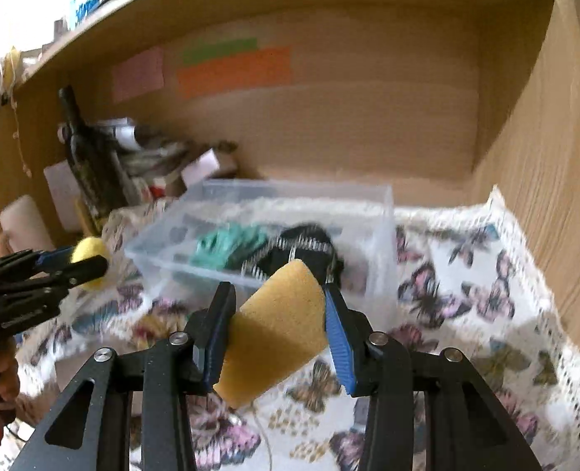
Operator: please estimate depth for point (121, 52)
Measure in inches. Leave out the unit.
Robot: 12.9
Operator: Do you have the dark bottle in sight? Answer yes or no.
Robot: yes
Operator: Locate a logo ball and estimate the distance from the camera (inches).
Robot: not found
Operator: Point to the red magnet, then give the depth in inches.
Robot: no red magnet in view
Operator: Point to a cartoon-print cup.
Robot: no cartoon-print cup in this image
